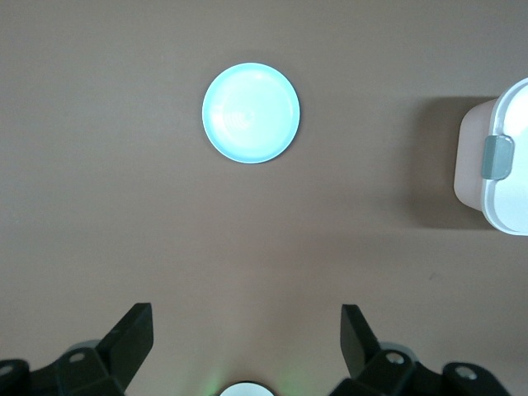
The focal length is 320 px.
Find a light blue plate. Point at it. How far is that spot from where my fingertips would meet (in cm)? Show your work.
Where the fingertips would meet: at (246, 322), depth ~ 16.4 cm
Light blue plate: at (252, 113), depth ~ 61.8 cm
Forward = object depth - fingertip depth = 61.8 - 16.4 = 45.4 cm
Right of the fingertips ~ -1.8 cm
Down from the fingertips ~ -23.3 cm
Total distance = sqrt(forward**2 + right**2 + down**2) = sqrt(45.4**2 + (-1.8)**2 + (-23.3)**2) = 51.1 cm
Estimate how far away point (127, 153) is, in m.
0.642
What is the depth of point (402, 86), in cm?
60.5
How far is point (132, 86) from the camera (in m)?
0.620
